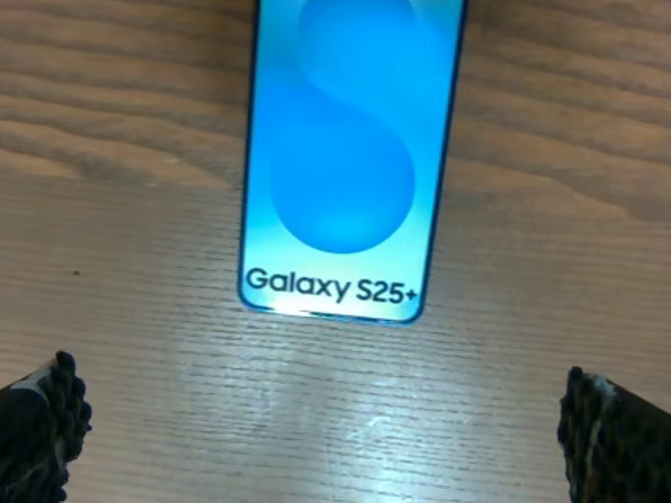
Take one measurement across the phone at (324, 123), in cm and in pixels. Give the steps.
Real size ≈ 7.3 cm
Opposite edges: (249, 118), (446, 132)
Size in the image = sqrt((446 - 249)^2 + (132 - 118)^2) = 197 px
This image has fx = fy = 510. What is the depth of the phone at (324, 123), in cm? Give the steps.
Distance = focal length * real size / size in the image = 510 * 7.3 / 197 = 18.9 cm
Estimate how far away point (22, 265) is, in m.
0.213
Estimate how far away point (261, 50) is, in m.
0.184
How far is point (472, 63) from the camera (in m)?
0.192
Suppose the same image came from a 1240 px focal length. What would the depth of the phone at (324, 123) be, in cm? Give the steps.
Distance = focal length * real size / size in the image = 1240 * 7.3 / 197 = 45.9 cm
